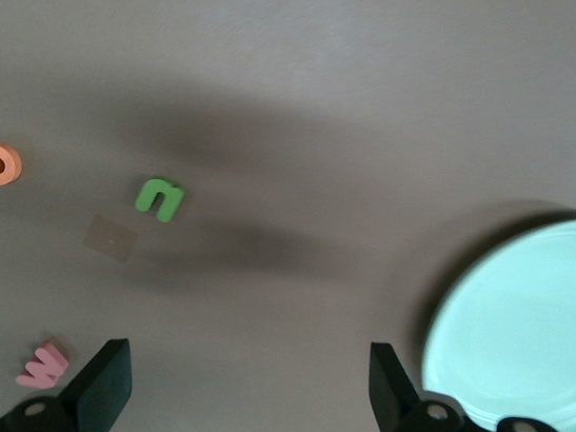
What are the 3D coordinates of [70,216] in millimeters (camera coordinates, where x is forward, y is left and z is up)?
(256, 139, 0)

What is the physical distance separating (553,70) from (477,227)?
107 millimetres

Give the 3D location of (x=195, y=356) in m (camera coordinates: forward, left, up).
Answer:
(0.295, 0.067, -0.101)

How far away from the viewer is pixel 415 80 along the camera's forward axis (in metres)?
0.24

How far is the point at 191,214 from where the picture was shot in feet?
0.86

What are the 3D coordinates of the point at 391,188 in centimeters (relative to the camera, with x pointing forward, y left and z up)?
(26.4, -6.6, 1.8)

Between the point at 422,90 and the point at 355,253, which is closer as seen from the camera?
the point at 422,90

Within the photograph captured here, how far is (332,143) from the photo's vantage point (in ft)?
0.83

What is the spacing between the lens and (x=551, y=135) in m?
0.26

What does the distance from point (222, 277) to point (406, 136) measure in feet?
0.50

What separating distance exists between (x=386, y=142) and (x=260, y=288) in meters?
0.13

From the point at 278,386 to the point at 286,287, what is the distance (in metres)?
0.08

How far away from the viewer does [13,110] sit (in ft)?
0.76

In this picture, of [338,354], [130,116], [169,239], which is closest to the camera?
[130,116]

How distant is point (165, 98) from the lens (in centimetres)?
23.7

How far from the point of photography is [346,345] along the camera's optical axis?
0.982 ft

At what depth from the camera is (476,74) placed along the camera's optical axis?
245 millimetres

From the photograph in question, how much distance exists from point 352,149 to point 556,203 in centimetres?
14.5

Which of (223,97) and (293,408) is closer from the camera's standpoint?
(223,97)

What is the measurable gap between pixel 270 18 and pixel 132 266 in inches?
7.00

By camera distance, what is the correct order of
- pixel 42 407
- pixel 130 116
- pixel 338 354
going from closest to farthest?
pixel 42 407
pixel 130 116
pixel 338 354

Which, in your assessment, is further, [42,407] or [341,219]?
[341,219]

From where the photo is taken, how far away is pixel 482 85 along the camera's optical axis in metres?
0.25
